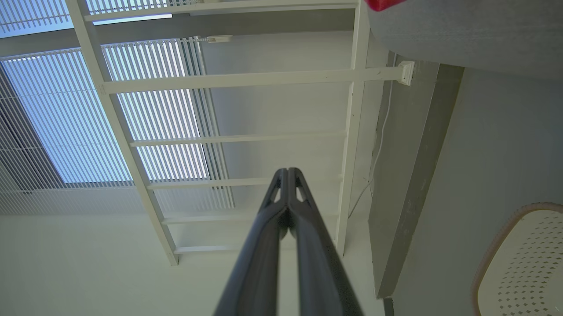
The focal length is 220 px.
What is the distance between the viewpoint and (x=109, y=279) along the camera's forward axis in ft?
3.590

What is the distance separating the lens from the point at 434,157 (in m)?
0.662

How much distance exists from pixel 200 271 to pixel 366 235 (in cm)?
87.8

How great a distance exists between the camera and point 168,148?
3.147 ft

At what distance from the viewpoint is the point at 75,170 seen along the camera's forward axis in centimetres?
113.8

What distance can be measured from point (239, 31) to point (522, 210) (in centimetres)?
87.2

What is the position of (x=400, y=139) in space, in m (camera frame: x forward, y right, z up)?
(0.742, 0.405, 0.062)

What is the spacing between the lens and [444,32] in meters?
0.205

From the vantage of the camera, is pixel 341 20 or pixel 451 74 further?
pixel 341 20

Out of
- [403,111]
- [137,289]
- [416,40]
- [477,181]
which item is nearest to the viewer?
[416,40]

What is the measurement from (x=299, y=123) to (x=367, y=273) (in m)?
0.807

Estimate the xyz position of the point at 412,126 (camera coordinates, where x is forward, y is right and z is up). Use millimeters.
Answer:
(665, 404, 97)

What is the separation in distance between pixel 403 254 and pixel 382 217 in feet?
0.539

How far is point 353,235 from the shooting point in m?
1.098

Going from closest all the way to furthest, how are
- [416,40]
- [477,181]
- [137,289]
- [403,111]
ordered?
[416,40] < [477,181] < [403,111] < [137,289]

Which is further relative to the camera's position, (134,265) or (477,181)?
(134,265)

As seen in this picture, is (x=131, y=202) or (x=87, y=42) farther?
(x=131, y=202)

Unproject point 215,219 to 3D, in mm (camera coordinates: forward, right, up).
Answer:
(1033, -325, -303)

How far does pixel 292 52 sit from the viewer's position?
2.806 ft

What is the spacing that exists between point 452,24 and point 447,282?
0.761 m

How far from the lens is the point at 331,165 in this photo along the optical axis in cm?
109.6

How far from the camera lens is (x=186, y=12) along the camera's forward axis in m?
0.725

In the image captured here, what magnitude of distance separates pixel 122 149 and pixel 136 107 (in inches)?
7.05
